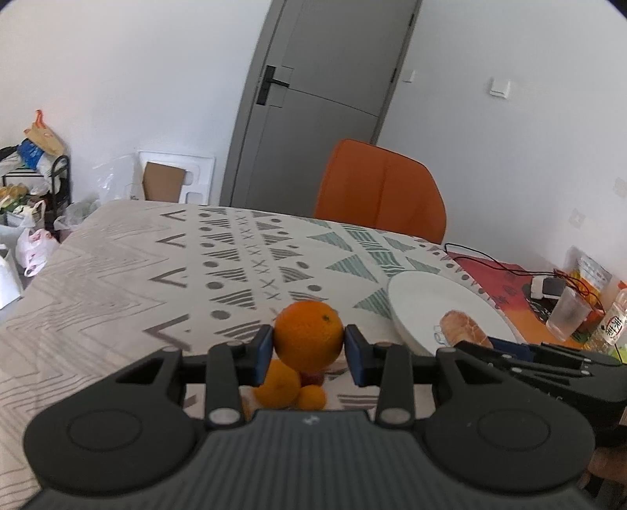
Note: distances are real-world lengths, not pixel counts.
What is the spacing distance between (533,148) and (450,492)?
1170mm

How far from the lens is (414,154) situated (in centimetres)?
142.2

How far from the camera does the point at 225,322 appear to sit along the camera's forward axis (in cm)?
26.6

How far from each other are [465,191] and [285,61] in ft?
3.823

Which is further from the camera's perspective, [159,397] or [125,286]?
[125,286]

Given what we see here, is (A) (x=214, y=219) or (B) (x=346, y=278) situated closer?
(B) (x=346, y=278)

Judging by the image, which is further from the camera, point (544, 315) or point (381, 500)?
point (544, 315)

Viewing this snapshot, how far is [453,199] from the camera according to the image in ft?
3.824

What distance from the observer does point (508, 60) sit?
79.6 centimetres

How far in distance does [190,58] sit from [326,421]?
171.3 centimetres

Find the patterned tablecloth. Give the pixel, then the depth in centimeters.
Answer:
(117, 274), 27.3 centimeters

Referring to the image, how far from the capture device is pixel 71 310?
0.677 ft

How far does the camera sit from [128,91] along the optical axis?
3.797 feet

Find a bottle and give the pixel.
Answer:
[615, 325]

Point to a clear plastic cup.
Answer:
(566, 318)

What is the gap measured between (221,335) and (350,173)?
652 millimetres

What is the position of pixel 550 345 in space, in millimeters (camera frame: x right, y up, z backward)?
(207, -72, -179)

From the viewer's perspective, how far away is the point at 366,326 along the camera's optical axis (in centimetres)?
32.5

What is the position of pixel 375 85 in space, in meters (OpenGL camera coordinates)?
(0.405, 1.095, -1.545)

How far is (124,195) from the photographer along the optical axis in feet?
4.131
